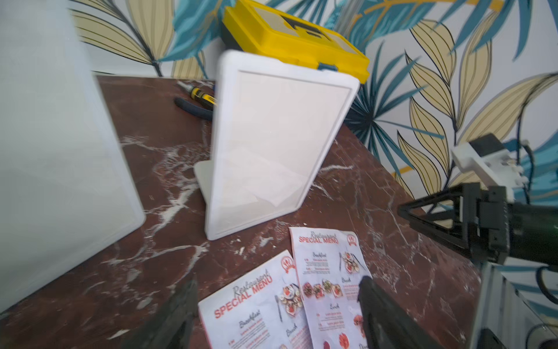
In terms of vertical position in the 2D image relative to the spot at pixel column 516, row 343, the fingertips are further up.
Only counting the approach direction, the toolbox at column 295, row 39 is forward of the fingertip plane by 360 mm.
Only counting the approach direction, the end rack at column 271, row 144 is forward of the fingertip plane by 146 mm.
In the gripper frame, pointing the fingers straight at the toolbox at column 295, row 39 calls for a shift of 32 mm right and 132 mm up.
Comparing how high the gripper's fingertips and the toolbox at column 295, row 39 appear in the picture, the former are lower.
